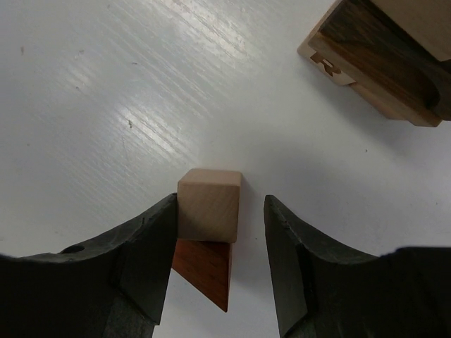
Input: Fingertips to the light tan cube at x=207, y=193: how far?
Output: 0.8 in.
